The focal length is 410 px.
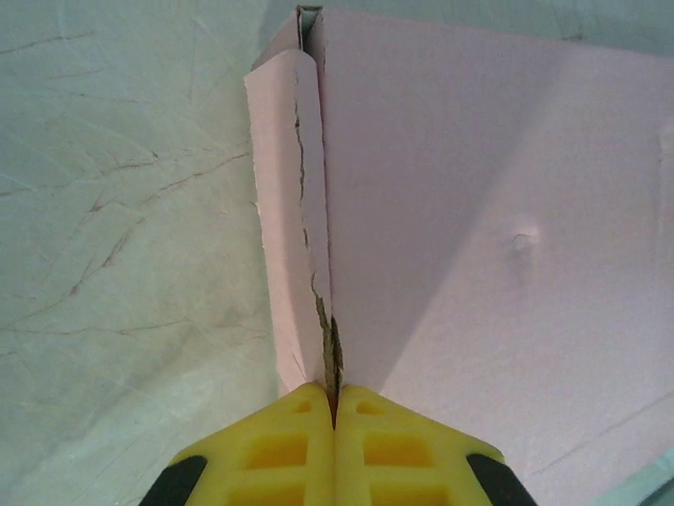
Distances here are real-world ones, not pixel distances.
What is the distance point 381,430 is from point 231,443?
2.5 centimetres

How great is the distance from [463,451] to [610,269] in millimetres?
102

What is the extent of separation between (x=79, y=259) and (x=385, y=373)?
7.2 cm

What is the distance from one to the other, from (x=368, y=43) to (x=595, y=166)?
0.083 meters

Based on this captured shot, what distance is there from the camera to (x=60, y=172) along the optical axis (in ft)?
0.274

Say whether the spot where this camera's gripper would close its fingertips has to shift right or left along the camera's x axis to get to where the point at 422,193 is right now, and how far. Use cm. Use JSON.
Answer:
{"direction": "right", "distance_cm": 1.9}

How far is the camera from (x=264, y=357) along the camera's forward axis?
11.5 cm

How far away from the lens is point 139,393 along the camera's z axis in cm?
10.0

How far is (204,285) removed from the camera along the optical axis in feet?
0.337

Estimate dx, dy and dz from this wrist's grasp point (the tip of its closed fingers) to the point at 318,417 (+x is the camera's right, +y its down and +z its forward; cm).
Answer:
(-0.3, -0.5, -1.8)

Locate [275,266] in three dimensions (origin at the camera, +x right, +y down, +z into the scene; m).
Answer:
(-0.013, 0.003, 0.096)

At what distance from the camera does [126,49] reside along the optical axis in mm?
85

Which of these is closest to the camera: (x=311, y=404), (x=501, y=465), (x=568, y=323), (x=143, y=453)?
(x=501, y=465)

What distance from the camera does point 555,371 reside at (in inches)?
5.14

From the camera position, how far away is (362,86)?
0.257ft

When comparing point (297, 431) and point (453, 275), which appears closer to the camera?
point (297, 431)

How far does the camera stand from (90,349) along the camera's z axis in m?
0.093

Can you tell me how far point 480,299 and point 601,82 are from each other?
7.2 cm

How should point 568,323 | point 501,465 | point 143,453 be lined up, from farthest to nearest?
point 568,323, point 143,453, point 501,465

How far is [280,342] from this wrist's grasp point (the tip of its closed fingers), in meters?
0.025

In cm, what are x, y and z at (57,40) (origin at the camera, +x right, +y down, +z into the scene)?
(-5.3, -4.1, 7.9)

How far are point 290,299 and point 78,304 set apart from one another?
4.7 centimetres

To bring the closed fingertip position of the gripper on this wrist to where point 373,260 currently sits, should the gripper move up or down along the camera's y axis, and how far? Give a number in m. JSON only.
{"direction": "up", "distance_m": 0.034}

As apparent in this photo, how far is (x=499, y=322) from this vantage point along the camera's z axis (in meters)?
0.110

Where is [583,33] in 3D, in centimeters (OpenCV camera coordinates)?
(9.5, -8.3, 15.4)

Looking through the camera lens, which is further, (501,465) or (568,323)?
(568,323)
